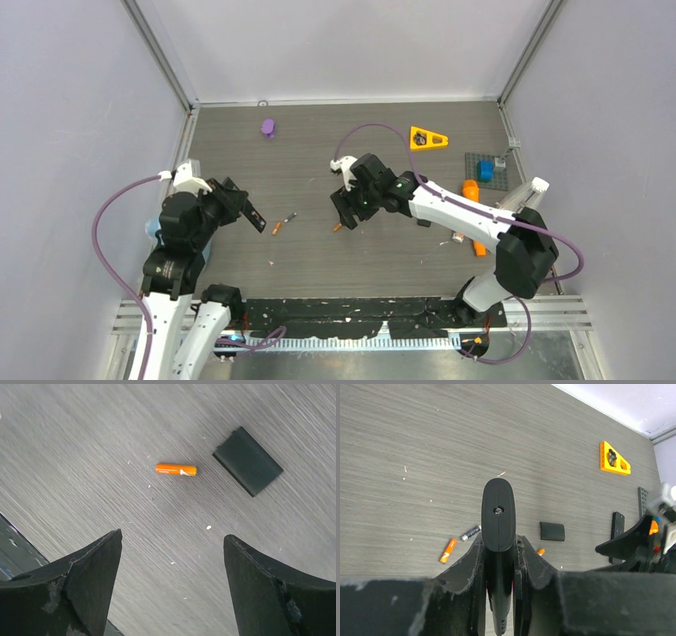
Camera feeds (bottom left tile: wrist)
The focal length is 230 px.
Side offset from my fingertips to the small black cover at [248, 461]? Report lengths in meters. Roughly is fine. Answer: 0.07 meters to the right
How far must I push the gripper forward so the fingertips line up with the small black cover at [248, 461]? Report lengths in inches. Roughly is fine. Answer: roughly 4 inches
